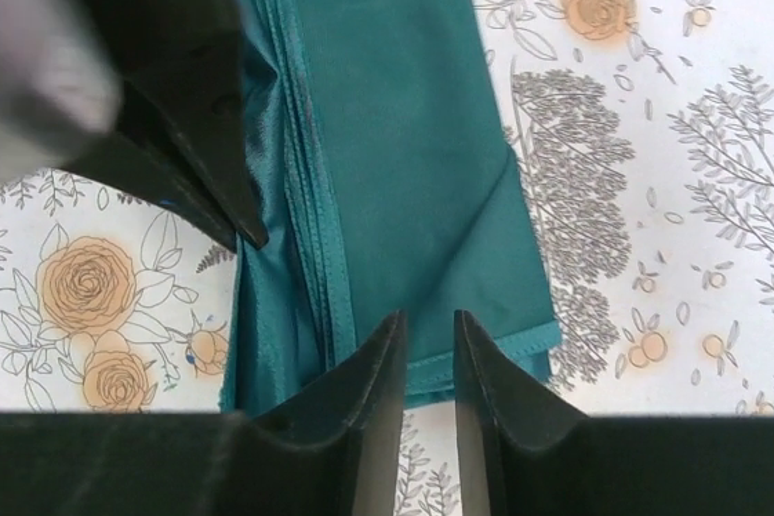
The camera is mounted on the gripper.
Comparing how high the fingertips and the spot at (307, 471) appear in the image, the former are higher.
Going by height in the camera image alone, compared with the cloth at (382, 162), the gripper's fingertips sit lower.
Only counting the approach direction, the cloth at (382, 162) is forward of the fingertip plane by 8.7 cm.
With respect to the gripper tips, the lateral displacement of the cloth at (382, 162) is 1.9 cm to the left.
